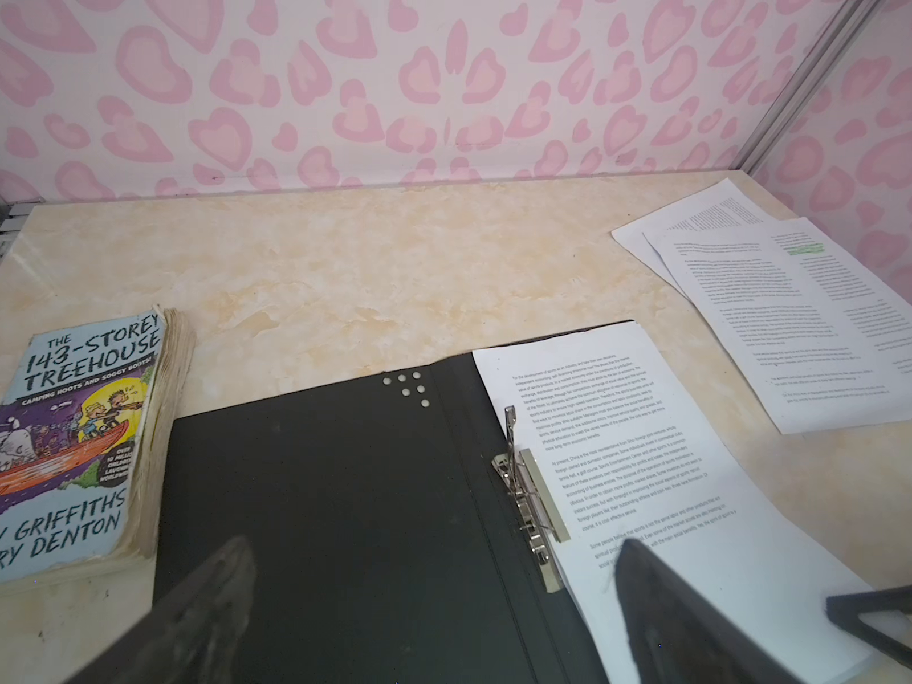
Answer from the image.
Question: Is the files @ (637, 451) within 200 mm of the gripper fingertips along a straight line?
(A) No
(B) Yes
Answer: A

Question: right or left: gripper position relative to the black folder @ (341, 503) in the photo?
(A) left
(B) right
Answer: B

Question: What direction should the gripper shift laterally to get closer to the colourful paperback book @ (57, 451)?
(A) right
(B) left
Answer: B

